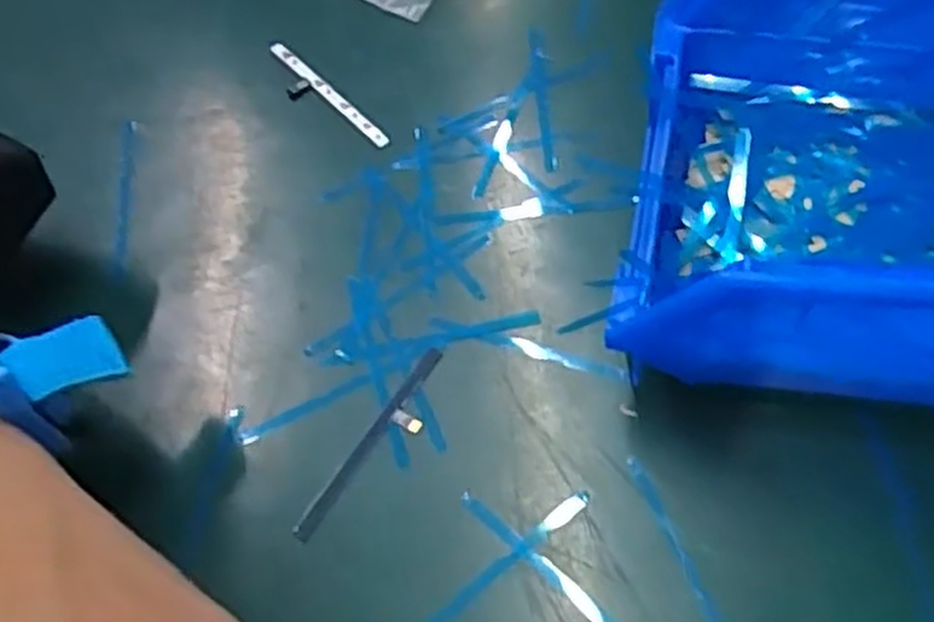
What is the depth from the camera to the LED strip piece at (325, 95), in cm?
28.2
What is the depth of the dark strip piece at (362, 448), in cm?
22.6
